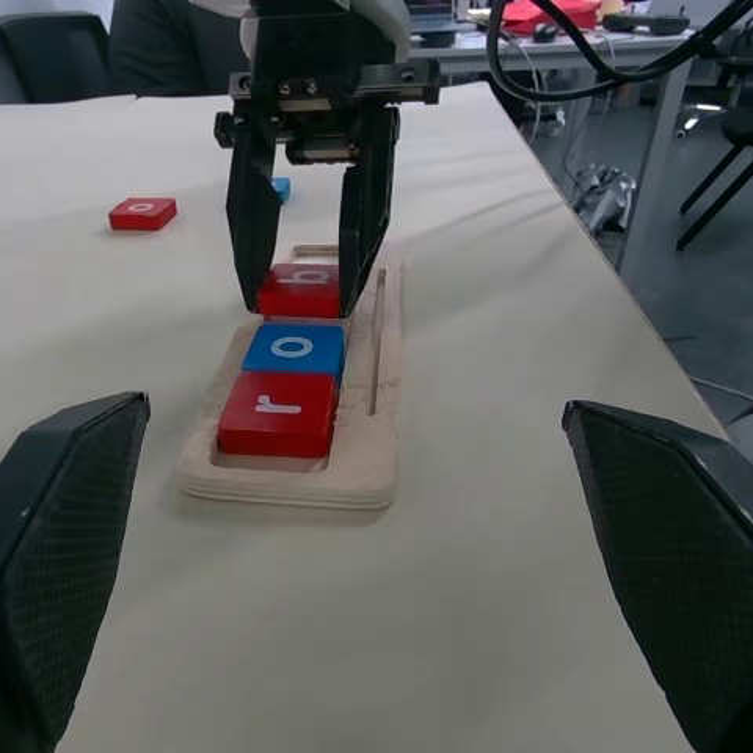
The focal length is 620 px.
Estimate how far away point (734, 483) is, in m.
0.07
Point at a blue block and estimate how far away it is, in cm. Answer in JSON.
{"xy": [294, 349], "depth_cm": 19.6}
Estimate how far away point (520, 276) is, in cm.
26.6
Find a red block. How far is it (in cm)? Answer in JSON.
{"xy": [276, 414], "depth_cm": 17.1}
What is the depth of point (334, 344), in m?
0.20
